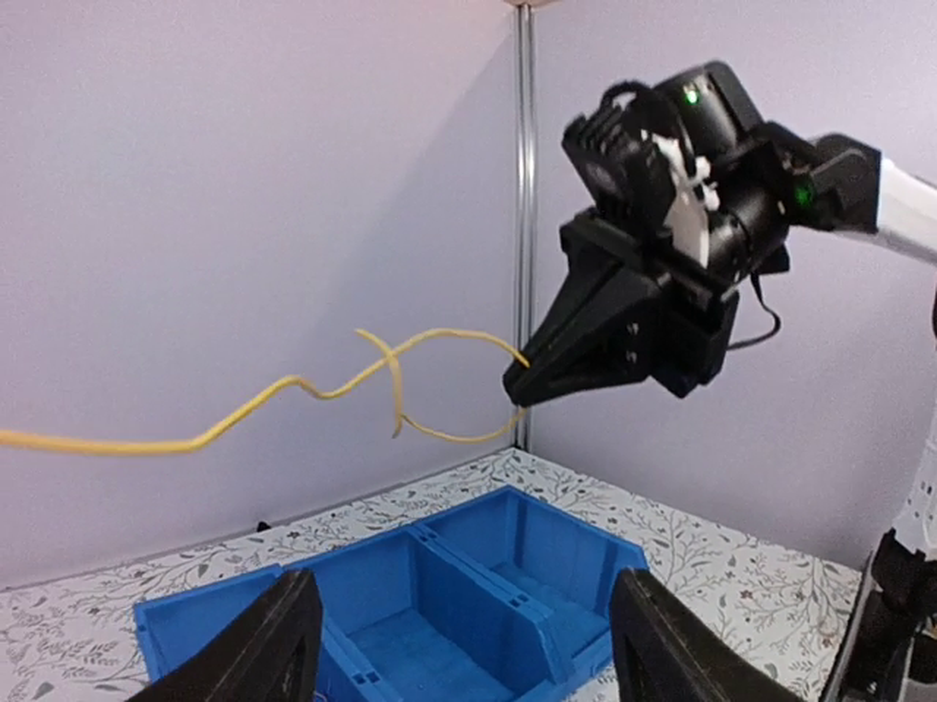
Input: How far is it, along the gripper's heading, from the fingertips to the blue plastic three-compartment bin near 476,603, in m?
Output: approx. 0.219 m
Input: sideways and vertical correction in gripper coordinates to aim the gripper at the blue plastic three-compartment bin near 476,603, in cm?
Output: right: 1.0 cm; down: 31.5 cm
